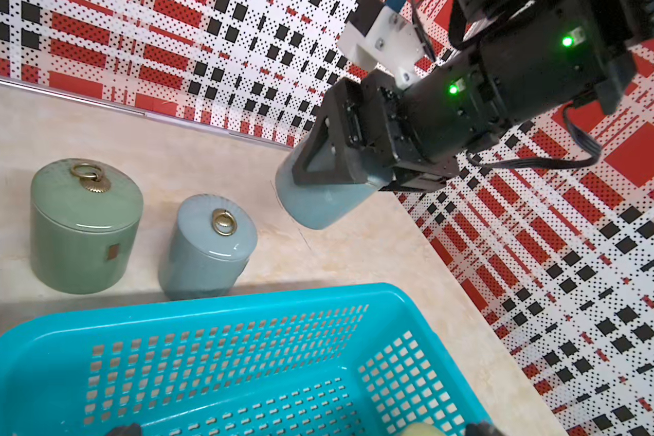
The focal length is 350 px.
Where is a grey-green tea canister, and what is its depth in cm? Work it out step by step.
Pixel: (87, 200)
Opposite edges: (86, 293), (87, 160)
Span in pixels = sqrt((87 - 86)^2 + (293 - 160)^2) = 133 px
True span ≈ 11.0 cm
Distance = focal length * true span / span in pixels = 350 * 11.0 / 133 = 28.9 cm
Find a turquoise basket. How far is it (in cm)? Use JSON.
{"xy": [262, 386], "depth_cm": 34.0}
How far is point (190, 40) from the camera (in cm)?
54.6
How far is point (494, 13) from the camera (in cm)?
19.9
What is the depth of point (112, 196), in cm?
28.9
